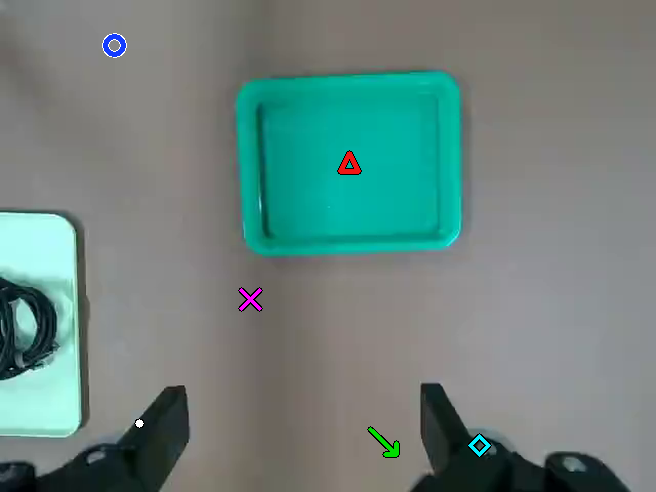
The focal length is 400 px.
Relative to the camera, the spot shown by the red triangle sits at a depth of 62.2 cm.
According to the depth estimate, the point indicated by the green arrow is 66.6 cm from the camera.
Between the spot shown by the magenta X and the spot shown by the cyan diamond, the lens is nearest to the spot shown by the cyan diamond.
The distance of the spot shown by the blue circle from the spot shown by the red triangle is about 40.9 cm.
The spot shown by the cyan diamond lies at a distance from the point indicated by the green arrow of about 64.5 cm.
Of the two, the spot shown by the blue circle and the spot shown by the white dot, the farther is the spot shown by the blue circle.
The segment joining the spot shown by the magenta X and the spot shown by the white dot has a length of 54.3 cm.
